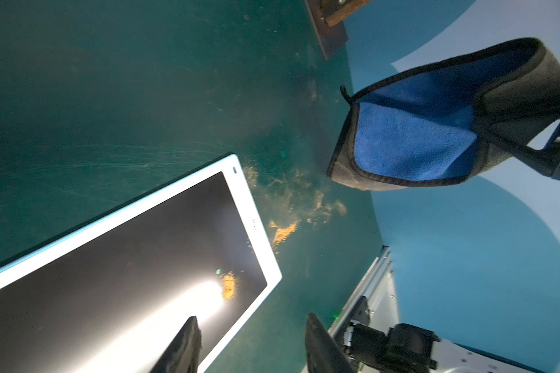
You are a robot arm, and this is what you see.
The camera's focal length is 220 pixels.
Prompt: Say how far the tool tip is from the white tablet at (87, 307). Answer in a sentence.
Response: The distance from the fingertips to the white tablet at (87, 307) is 16.1 centimetres.

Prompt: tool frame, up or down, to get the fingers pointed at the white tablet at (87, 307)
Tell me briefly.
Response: You'd move down.

